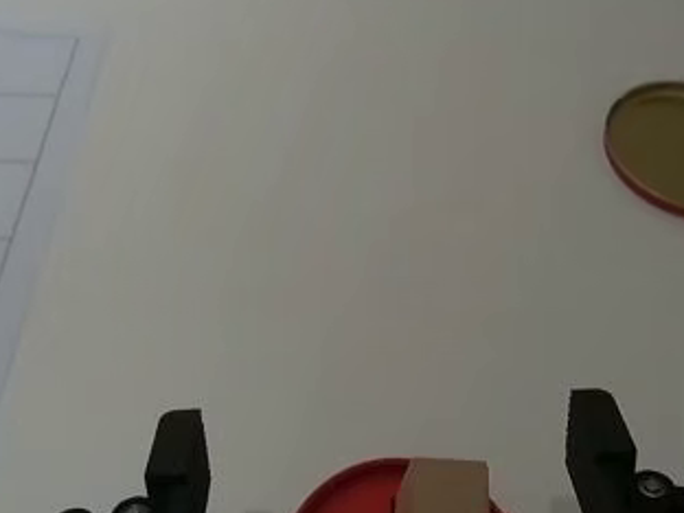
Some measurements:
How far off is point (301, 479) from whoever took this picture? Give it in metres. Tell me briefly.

Point (301, 479) appears at a camera distance of 0.264 metres.

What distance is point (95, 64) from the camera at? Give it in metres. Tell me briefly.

Looking through the camera, point (95, 64) is about 0.337 metres away.

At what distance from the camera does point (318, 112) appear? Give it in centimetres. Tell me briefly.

From where the picture was taken, point (318, 112) is about 32.8 centimetres away.

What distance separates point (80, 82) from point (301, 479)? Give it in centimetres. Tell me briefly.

The actual distance between point (80, 82) and point (301, 479) is close to 17.5 centimetres.

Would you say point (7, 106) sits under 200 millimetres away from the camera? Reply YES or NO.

NO

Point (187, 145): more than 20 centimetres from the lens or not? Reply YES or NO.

YES

